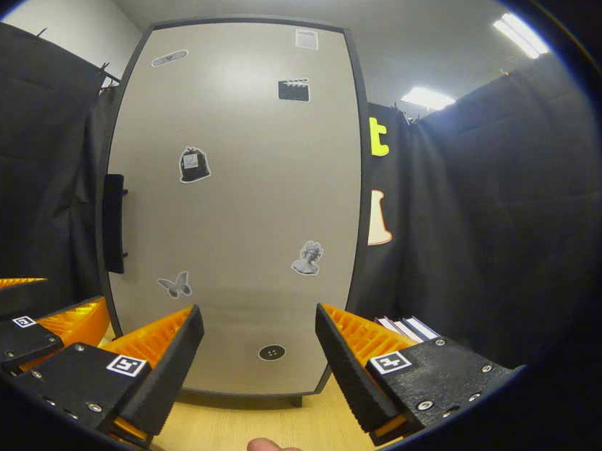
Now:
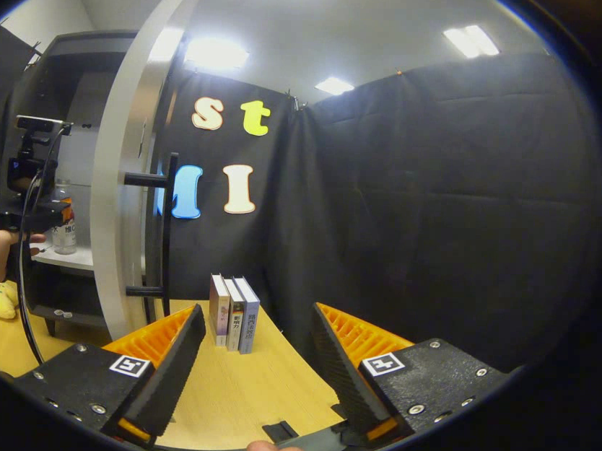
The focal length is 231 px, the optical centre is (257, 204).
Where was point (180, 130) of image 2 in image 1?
hidden
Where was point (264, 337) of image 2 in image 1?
hidden
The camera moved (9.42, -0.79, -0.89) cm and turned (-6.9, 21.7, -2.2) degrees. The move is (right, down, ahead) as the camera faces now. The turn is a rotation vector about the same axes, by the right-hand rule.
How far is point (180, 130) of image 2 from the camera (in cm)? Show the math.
Same point in image 1: hidden, so can't triangulate
Estimated depth ≈ 111.6 cm
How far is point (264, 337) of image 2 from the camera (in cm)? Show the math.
Same point in image 1: hidden, so can't triangulate
Estimated depth ≈ 66.7 cm
